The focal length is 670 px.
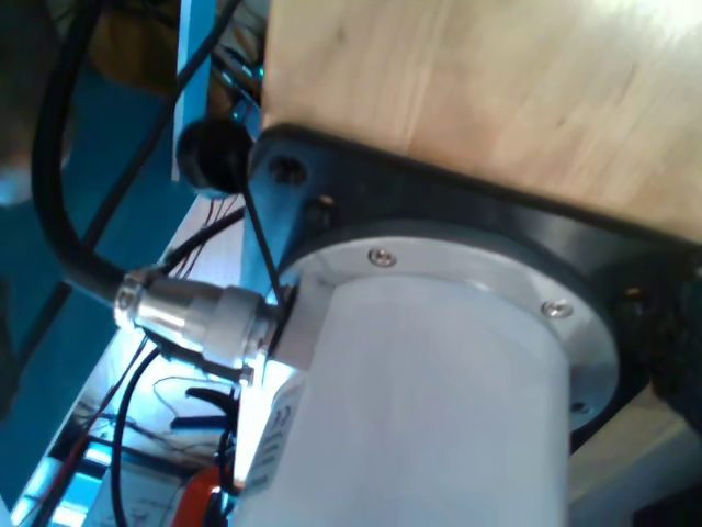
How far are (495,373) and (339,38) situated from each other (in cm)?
9.8

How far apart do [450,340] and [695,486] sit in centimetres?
16.0

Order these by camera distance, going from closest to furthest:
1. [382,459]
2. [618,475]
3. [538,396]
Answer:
[382,459], [538,396], [618,475]

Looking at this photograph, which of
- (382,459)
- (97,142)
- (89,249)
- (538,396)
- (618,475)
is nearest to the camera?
(382,459)

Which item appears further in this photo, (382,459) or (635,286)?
(635,286)

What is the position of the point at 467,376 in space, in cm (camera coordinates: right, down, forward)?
(3.2, 2.9, 17.9)

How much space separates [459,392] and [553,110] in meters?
0.076

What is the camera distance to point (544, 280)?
0.634 feet

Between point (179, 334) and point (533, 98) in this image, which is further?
point (179, 334)

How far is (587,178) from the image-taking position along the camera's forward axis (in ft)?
0.604

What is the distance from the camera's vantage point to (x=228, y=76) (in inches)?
49.68

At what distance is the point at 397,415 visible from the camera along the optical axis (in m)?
0.169

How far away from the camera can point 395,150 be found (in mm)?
193

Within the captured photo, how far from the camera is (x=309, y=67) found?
179mm

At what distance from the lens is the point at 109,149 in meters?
1.269

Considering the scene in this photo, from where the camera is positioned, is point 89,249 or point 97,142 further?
point 97,142

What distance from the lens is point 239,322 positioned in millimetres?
207

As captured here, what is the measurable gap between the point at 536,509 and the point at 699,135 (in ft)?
0.333

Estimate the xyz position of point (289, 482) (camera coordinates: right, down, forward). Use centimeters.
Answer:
(-1.5, 5.3, 16.5)

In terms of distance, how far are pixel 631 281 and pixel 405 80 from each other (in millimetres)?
90

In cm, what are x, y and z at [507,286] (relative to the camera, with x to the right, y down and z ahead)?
(4.7, 0.5, 19.8)

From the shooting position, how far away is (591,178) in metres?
0.184

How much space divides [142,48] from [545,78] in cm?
124.8
